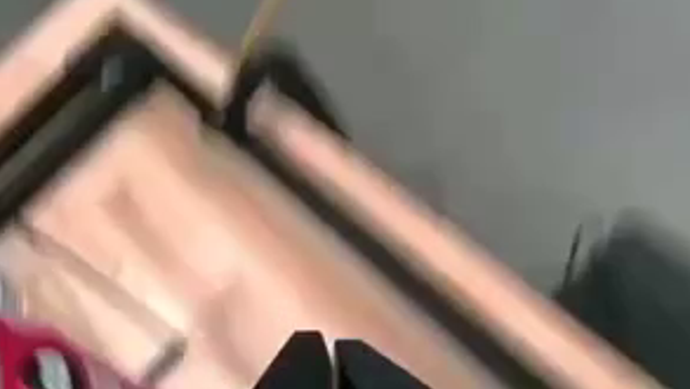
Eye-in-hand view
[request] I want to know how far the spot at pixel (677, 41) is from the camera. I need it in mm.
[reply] 1438mm
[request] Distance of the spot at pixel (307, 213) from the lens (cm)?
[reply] 45.9cm
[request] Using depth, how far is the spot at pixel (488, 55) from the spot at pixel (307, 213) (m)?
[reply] 1.188m
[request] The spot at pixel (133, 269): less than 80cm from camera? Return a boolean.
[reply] true
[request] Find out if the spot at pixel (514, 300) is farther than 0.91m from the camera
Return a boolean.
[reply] false
